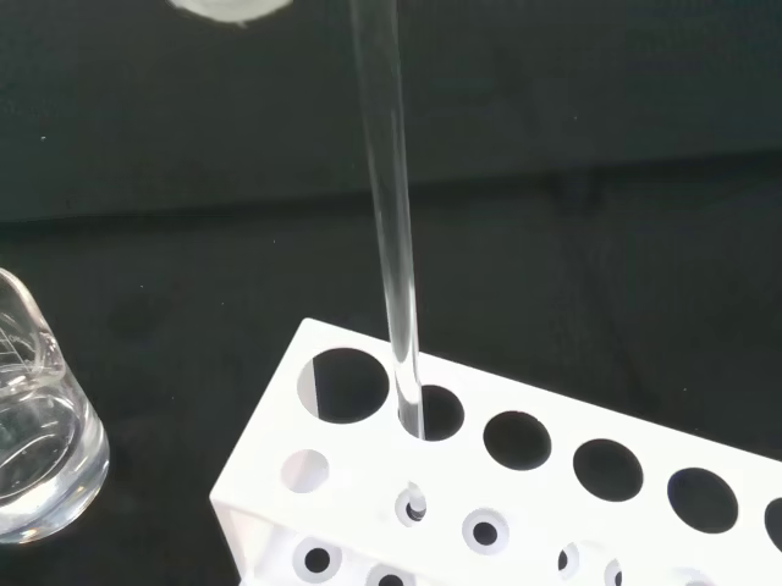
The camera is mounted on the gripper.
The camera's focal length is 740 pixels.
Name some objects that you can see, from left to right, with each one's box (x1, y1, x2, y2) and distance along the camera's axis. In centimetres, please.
clear glass beaker: [0, 269, 109, 543], 31.3 cm
white test tube rack: [210, 320, 782, 586], 22.6 cm

